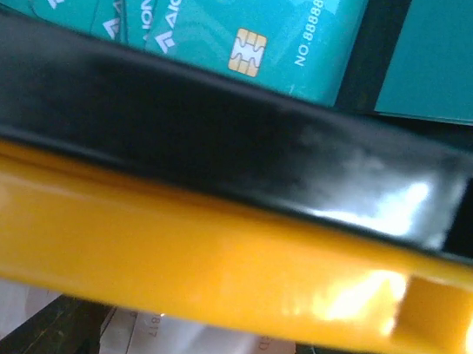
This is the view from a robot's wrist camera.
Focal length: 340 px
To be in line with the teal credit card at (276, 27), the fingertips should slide 2.1 centimeters right.
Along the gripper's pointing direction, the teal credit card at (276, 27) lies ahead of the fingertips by 2.7 centimeters.
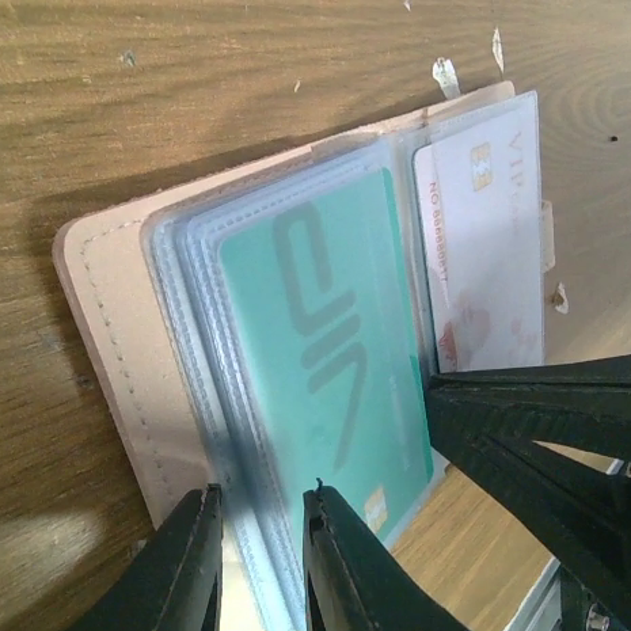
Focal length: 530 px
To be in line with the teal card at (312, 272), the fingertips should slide 0.9 centimeters right.
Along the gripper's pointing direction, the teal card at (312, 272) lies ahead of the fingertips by 2.5 centimeters.
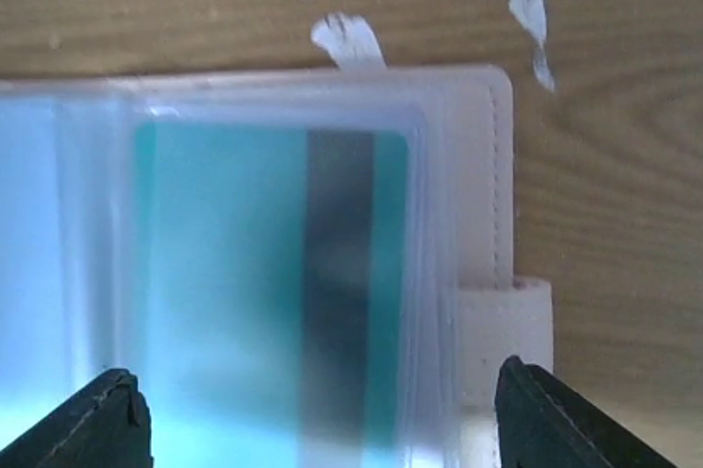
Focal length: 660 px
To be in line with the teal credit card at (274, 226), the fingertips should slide 0.9 centimeters left.
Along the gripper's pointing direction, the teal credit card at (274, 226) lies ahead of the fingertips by 3.6 centimeters.
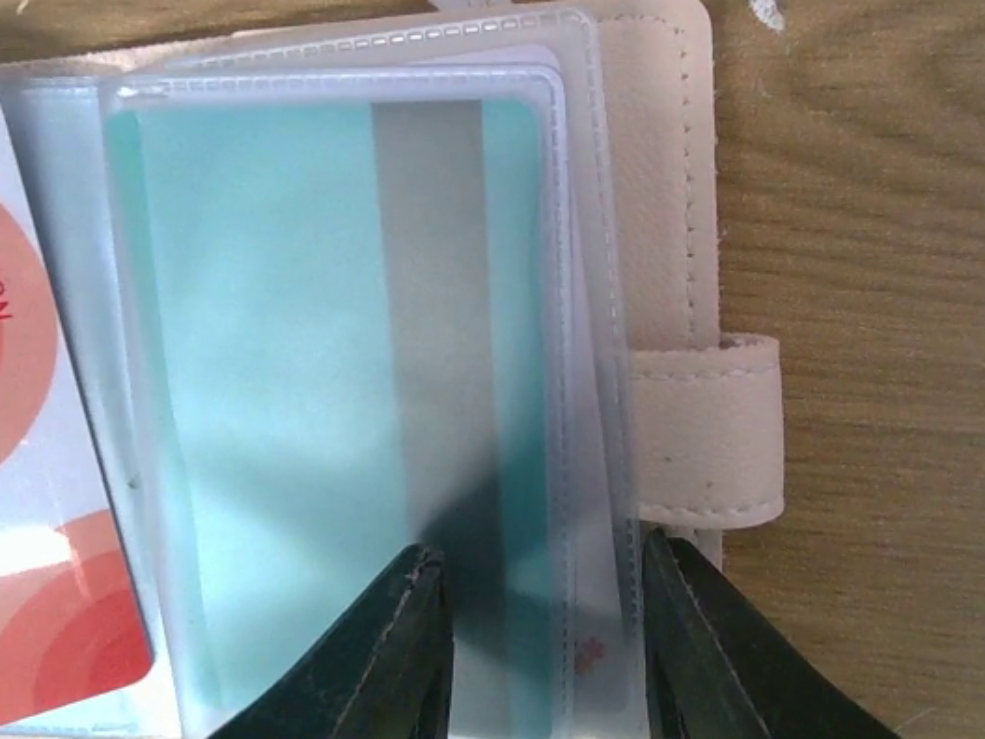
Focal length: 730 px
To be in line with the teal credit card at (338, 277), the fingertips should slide 2.5 centimeters left.
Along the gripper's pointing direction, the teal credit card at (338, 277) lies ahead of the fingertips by 1.0 centimeters.
